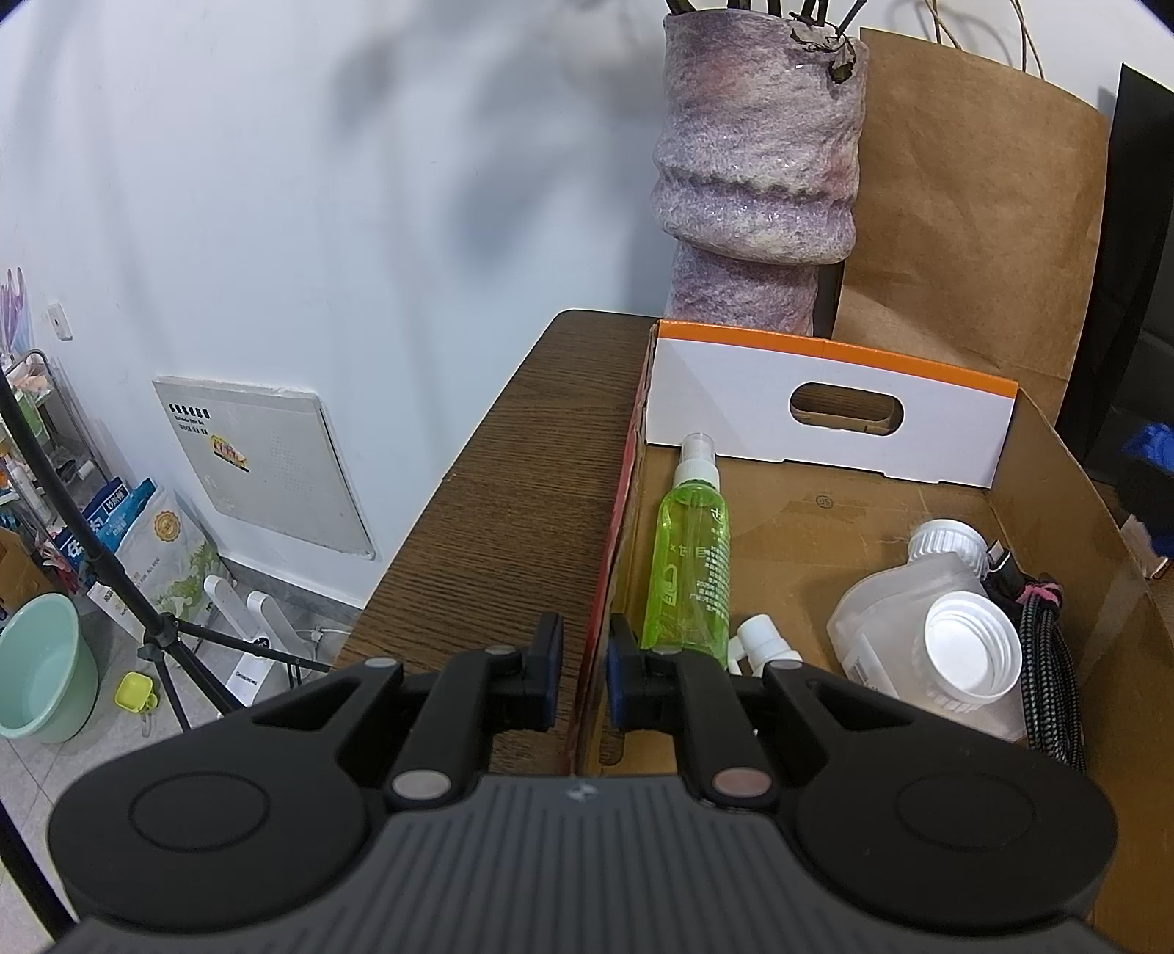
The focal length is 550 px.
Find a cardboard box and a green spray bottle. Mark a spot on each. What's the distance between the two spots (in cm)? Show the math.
Cardboard box: pixel (972, 452), depth ≈ 26.4 cm
Green spray bottle: pixel (687, 614), depth ≈ 19.1 cm
Difference across the image ≈ 20.4 cm
Depth difference = 26.4 - 19.1 = 7.3 cm
Distance = √(difference across the image² + depth difference²) = √(20.4² + 7.3²) = 21.7 cm
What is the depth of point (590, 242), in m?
0.435
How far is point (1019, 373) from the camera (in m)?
0.305
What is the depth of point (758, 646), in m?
0.194
